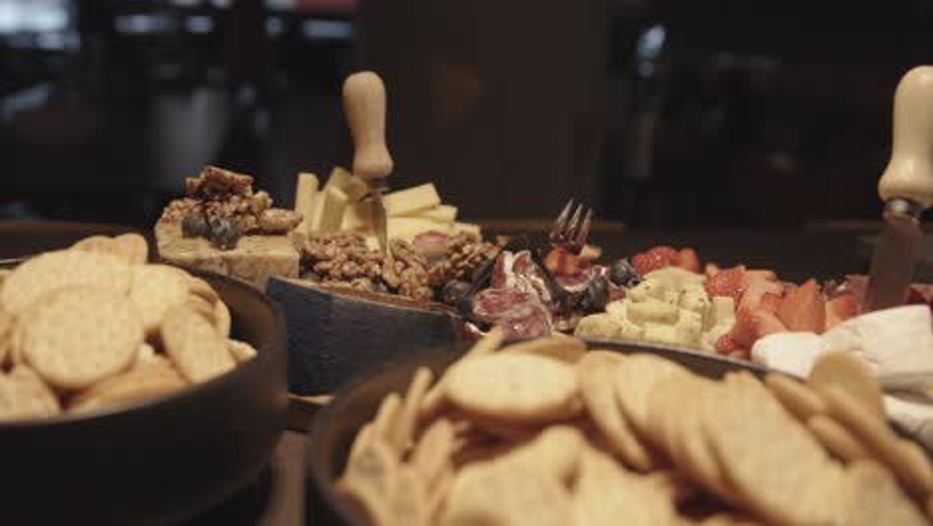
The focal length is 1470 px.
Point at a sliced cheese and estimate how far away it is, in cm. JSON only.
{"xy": [413, 228], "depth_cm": 110.0}
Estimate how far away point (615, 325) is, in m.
0.960
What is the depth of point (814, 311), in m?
0.947
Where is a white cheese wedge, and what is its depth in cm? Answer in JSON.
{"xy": [788, 351], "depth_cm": 88.6}
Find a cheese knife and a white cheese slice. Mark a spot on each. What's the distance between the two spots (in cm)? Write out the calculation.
Cheese knife: pixel (369, 144), depth ≈ 107.0 cm
White cheese slice: pixel (306, 200), depth ≈ 111.0 cm
Difference in the image plane ≈ 6.4 cm
Depth difference = 111.0 - 107.0 = 4.0 cm
Distance = sqrt(difference in the image plane^2 + depth difference^2) = sqrt(6.4^2 + 4.0^2) = 7.5 cm
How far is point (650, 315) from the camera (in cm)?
96.7
